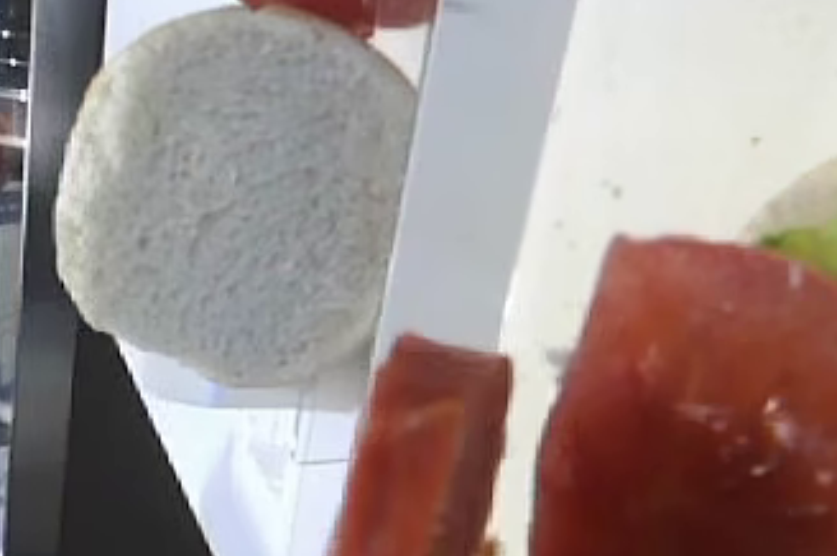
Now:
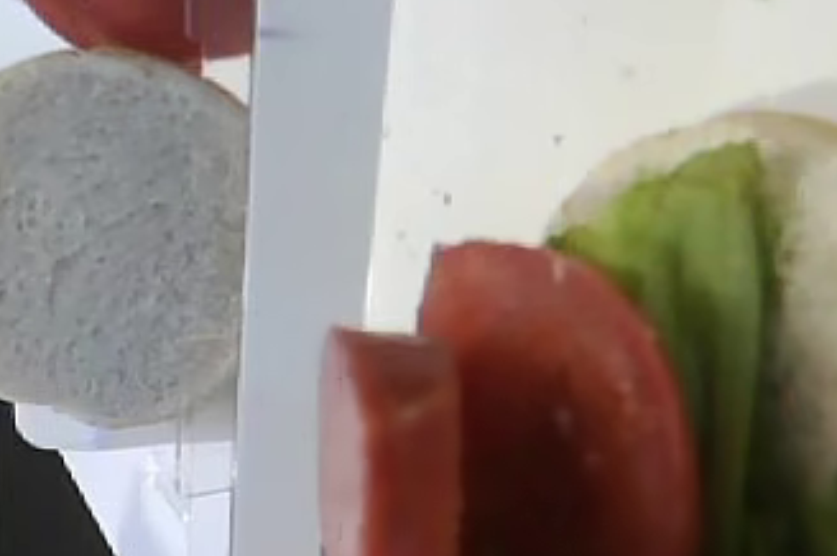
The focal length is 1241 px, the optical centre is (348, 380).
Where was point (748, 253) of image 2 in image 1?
out of view
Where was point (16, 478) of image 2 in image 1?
[91, 428]
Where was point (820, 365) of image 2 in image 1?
out of view
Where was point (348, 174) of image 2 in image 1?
[510, 158]
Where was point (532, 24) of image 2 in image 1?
[738, 21]
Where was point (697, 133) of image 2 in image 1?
out of view
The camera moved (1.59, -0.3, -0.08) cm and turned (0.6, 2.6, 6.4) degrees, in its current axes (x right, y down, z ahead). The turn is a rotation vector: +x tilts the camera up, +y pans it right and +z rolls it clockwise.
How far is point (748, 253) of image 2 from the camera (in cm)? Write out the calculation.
Same point in image 1: out of view, so can't triangulate
Depth by eye ≈ 12.9 cm
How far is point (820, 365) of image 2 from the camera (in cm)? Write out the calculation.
Same point in image 1: out of view, so can't triangulate
Depth by eye ≈ 12.6 cm
